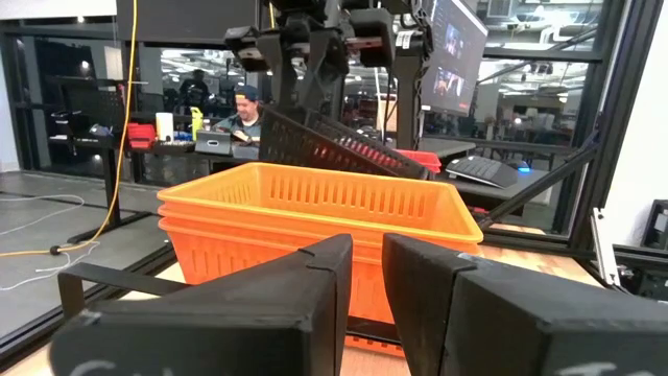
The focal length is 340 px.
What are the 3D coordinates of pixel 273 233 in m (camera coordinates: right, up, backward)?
(-0.029, -0.020, -0.158)

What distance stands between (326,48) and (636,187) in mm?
2441

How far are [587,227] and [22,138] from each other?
435.4cm

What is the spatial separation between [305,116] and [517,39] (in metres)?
2.861

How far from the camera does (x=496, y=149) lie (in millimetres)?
2614

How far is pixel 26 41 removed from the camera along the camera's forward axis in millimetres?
2954

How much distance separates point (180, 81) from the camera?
2.869 m

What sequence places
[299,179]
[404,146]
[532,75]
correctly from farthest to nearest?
[532,75]
[404,146]
[299,179]

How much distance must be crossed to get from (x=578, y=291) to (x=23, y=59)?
425.8cm

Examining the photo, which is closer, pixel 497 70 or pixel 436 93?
pixel 436 93

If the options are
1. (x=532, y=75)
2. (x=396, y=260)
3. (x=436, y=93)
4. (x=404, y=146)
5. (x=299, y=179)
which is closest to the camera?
(x=396, y=260)

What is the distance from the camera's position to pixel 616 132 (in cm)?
64.8

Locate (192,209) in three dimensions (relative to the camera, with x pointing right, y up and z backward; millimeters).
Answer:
(-70, -9, -165)

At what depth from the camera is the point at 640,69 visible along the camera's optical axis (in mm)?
616

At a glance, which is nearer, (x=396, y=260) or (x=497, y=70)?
(x=396, y=260)

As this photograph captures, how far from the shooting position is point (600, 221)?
0.708m

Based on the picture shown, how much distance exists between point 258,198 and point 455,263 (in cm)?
21.7

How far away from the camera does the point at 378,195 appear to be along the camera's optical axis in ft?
0.839

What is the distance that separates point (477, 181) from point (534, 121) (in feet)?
5.322

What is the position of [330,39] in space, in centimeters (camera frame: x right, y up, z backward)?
(-0.6, 15.2, -33.9)

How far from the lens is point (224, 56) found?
277.7cm

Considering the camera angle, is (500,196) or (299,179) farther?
(500,196)

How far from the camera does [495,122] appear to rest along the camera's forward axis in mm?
2581
